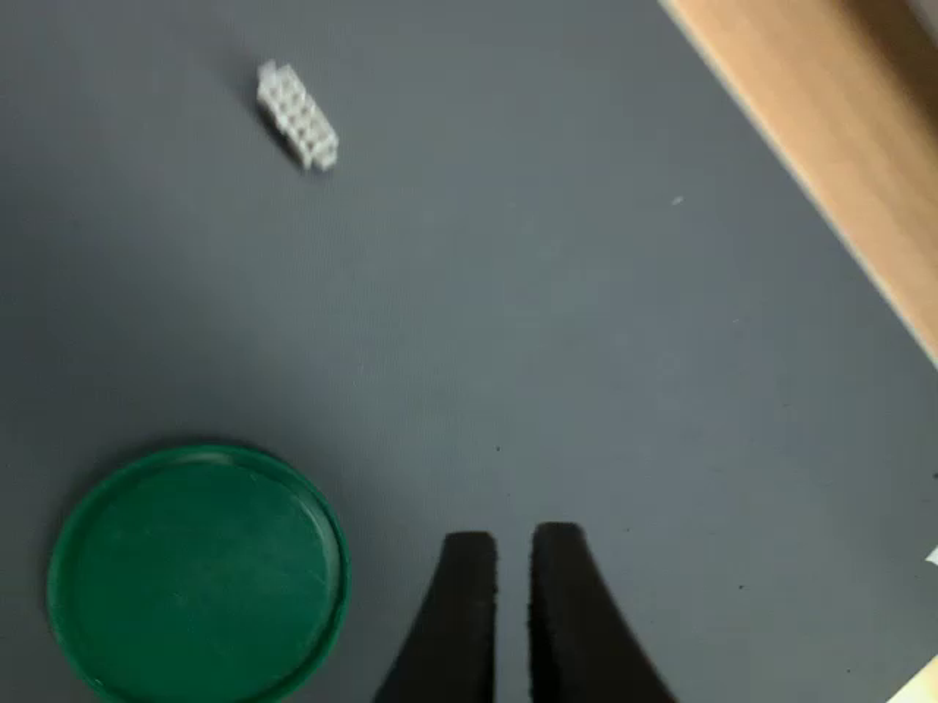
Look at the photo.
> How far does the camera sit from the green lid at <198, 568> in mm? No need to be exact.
269
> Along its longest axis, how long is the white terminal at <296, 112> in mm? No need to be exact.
35
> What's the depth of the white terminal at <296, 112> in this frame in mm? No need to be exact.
265
